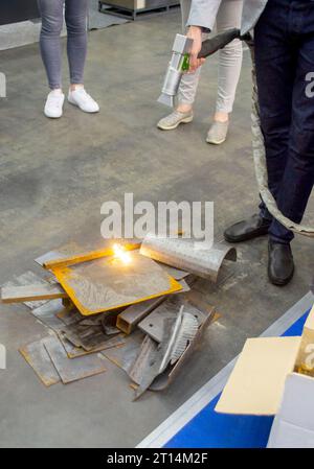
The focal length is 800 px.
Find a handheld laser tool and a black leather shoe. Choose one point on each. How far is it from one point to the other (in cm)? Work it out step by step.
Handheld laser tool: pixel (184, 60), depth ~ 306.4 cm
Black leather shoe: pixel (247, 229), depth ~ 368.3 cm
Gap across the image ~ 72.1 cm
Depth gap = 368.3 - 306.4 = 61.9 cm
Total distance = sqrt(gap across the image**2 + depth gap**2) = sqrt(72.1**2 + 61.9**2) = 95.0 cm
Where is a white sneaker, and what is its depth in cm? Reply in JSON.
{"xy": [174, 120], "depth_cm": 472.3}
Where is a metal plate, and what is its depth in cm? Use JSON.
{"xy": [114, 283], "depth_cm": 319.0}
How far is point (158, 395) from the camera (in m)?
2.93
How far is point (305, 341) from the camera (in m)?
2.67
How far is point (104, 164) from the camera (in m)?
4.32
